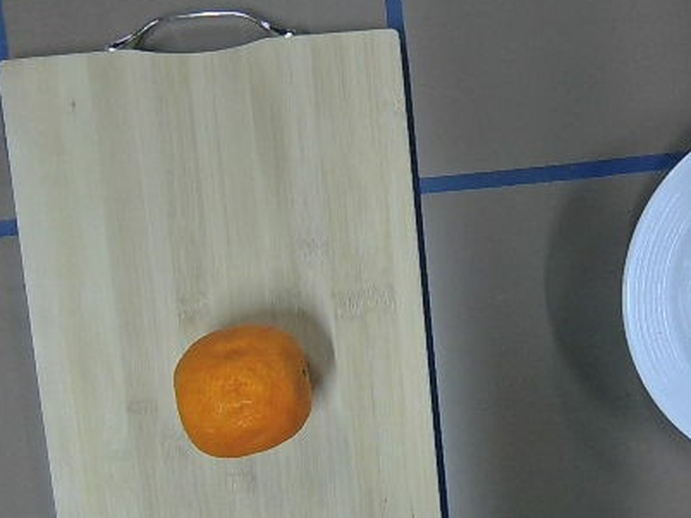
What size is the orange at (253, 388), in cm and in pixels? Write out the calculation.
Physical size ≈ 7.3 cm
Opposite edges: (177, 405), (308, 376)
Size in pixels = sqrt((308 - 177)^2 + (405 - 376)^2) = 134 px
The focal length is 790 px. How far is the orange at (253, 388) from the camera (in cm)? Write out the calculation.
Depth = focal length * physical size / size in pixels = 790 * 7.3 / 134 = 43.0 cm
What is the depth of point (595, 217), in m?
0.50
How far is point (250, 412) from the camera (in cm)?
43.5
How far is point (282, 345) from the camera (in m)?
0.46
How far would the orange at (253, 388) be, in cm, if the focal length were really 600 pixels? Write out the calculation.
Depth = focal length * physical size / size in pixels = 600 * 7.3 / 134 = 32.7 cm
